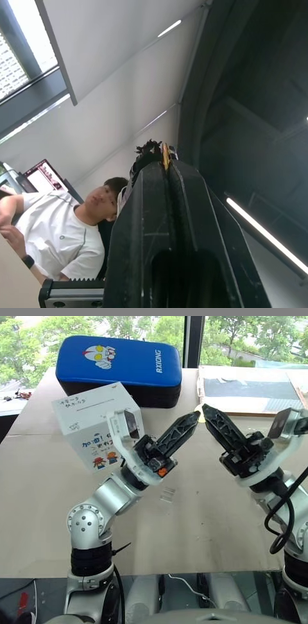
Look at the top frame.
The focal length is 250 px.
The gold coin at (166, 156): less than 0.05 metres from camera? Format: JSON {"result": false}
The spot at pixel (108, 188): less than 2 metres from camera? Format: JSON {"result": true}
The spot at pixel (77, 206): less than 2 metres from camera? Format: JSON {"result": true}
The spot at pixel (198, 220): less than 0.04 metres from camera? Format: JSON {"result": false}
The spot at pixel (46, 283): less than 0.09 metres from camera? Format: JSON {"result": false}
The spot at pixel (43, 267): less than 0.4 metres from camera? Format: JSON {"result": false}
